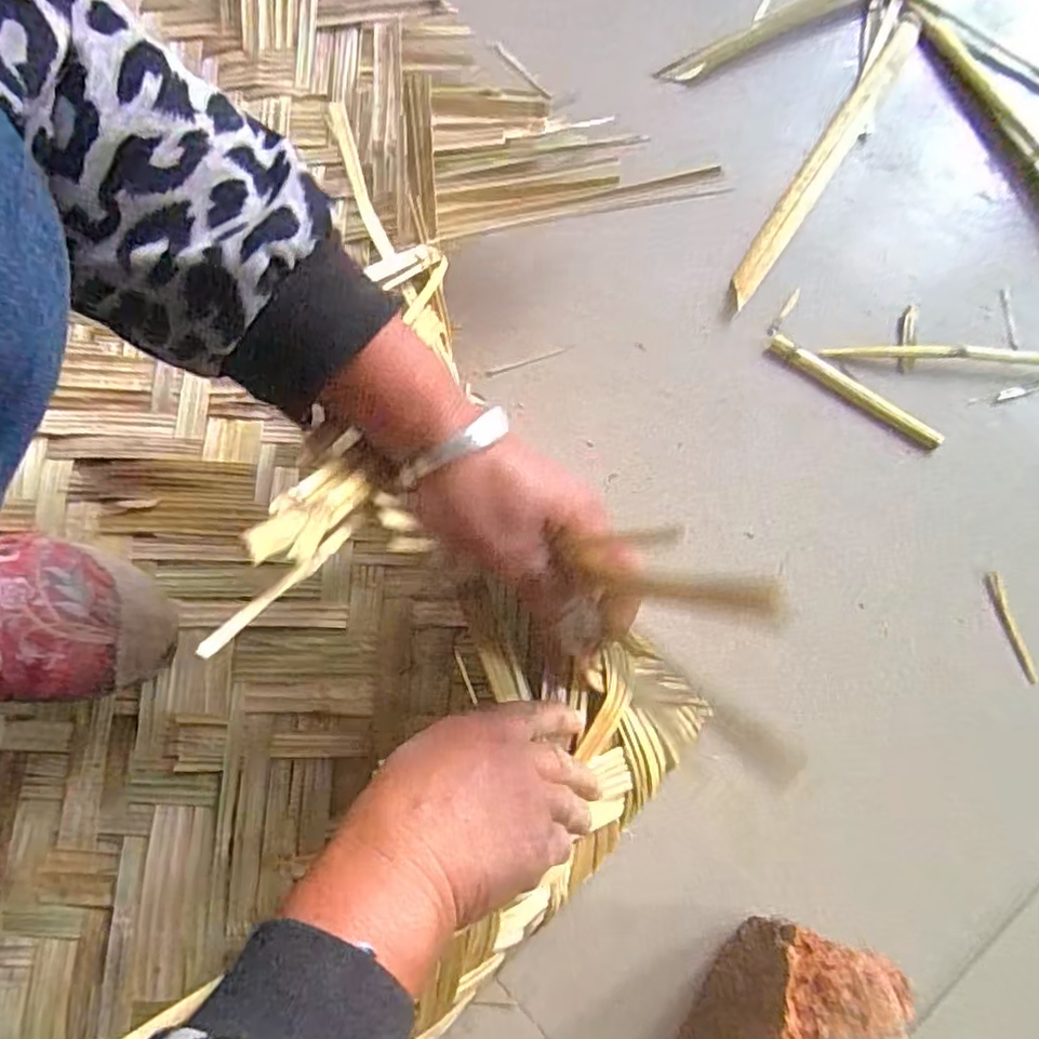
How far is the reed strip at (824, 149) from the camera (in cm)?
51.1
